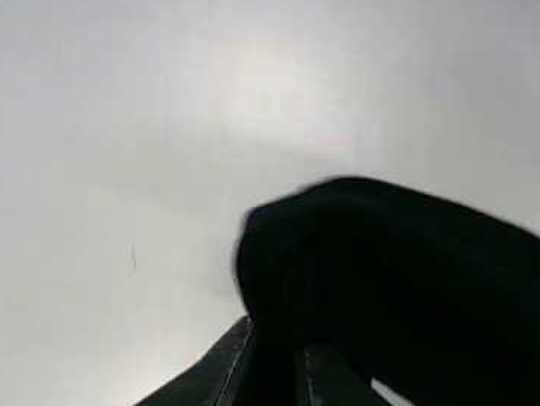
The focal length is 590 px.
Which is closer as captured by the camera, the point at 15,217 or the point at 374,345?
the point at 374,345

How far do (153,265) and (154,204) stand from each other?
25 mm

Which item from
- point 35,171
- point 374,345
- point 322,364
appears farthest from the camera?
point 35,171

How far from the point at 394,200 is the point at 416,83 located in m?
0.04

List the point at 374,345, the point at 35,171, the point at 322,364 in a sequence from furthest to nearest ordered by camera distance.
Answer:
1. the point at 35,171
2. the point at 374,345
3. the point at 322,364

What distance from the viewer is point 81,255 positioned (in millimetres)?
244

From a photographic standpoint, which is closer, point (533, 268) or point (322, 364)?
point (322, 364)

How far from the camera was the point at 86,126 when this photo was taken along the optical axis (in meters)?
0.24

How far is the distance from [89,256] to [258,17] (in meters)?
0.12

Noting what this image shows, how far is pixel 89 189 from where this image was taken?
0.24 metres

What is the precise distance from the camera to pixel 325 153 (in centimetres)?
22.9

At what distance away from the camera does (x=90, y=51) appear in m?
0.24

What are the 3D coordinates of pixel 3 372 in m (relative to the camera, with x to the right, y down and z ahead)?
(-0.116, 0.074, 0.252)

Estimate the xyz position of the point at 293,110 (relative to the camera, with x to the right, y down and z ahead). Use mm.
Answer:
(9, -35, 230)

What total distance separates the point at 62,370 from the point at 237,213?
103 millimetres

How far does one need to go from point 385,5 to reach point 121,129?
0.368ft

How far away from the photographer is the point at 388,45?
0.735 feet

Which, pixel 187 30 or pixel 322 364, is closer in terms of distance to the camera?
pixel 322 364

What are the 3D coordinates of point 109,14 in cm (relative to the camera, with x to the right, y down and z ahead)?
(-6.2, -7.3, 23.8)

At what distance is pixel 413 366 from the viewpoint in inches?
8.60

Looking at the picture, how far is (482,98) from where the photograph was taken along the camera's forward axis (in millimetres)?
220

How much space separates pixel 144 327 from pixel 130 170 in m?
0.07

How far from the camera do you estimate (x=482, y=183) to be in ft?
0.72
